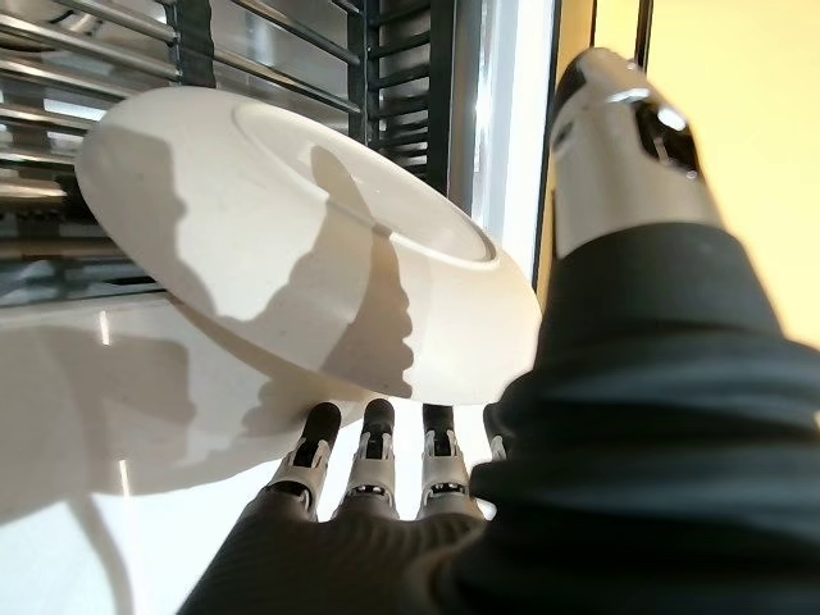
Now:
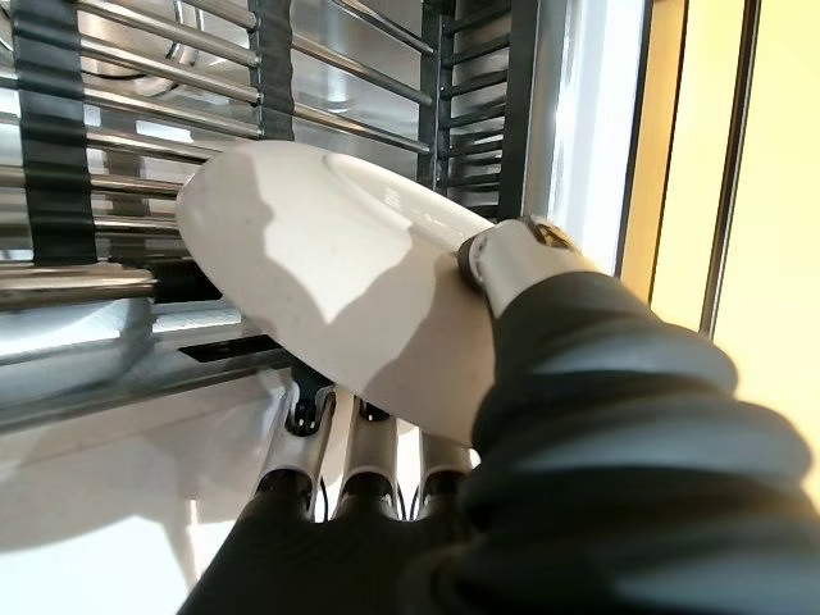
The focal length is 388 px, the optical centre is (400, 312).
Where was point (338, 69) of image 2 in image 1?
[263, 19]
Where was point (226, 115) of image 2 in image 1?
[141, 52]
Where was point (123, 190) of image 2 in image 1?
[27, 121]
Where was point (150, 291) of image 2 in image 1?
[59, 205]
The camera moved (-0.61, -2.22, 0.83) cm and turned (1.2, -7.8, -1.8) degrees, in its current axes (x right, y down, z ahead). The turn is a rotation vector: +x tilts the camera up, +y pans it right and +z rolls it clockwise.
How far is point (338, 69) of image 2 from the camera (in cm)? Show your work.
Same point in image 1: (263, 19)
Lens distortion: small
Without the rotation = (263, 19) rotated by (-1.2, 7.8, 1.8) degrees = (330, 38)
Parallax in y = 38 - 69 = -31 px
Pixels from centre = 38 - 312 = -274 px
Depth = (focal length * move down - pixels from centre * move ahead) / parallax = (388 * (-2.22) - (-274) * 0.83) / (-31) = (-861.36 - (-227.42)) / (-31) = -633.94 / (-31) = 20.4 cm
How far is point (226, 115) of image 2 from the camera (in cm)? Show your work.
Same point in image 1: (141, 52)
Lens distortion: small
Without the rotation = (141, 52) rotated by (-1.2, 7.8, 1.8) degrees = (221, 76)
Parallax in y = 76 - 115 = -39 px
Pixels from centre = 76 - 312 = -236 px
Depth = (focal length * move down - pixels from centre * move ahead) / parallax = (388 * (-2.22) - (-236) * 0.83) / (-39) = (-861.36 - (-195.88)) / (-39) = -665.48 / (-39) = 17.1 cm
